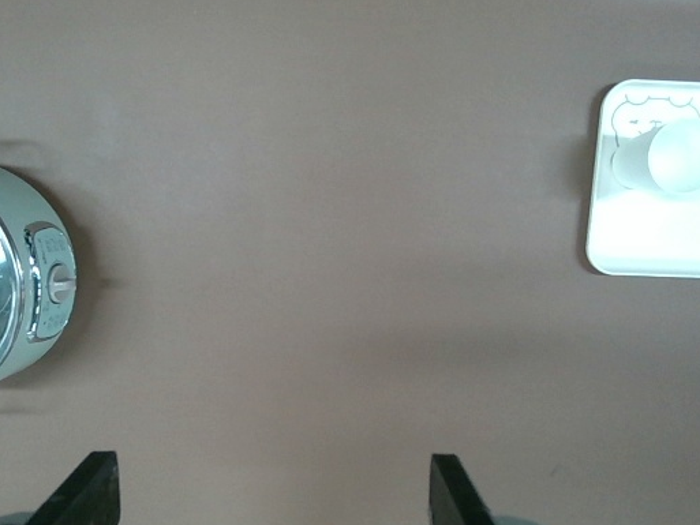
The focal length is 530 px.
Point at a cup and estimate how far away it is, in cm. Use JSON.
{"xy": [674, 160], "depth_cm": 52.3}
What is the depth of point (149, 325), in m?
0.63
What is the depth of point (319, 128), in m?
0.60
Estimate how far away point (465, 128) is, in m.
0.60
